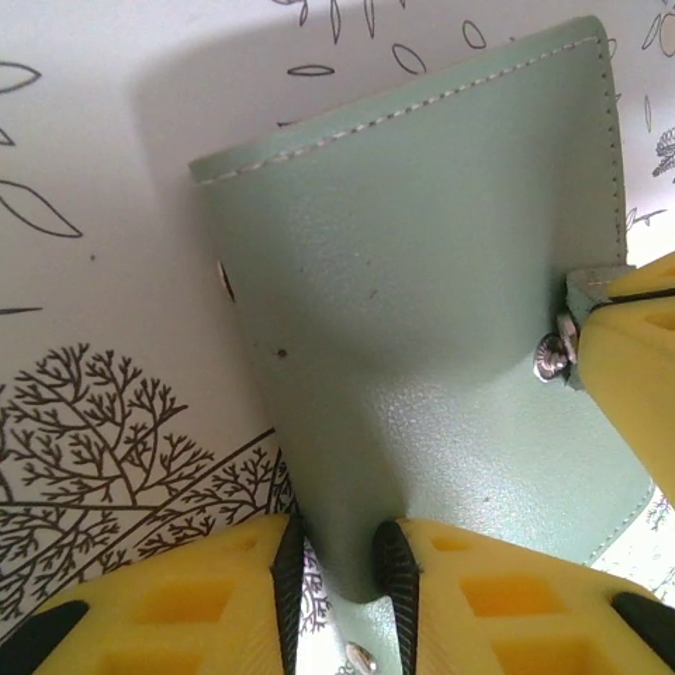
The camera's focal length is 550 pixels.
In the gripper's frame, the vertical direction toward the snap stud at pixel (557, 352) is up.
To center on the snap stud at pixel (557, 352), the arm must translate right.
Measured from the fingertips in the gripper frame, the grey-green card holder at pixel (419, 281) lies 1 centimeter to the right, 4 centimeters up and 1 centimeter forward.
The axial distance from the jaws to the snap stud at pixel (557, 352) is 3 centimeters.
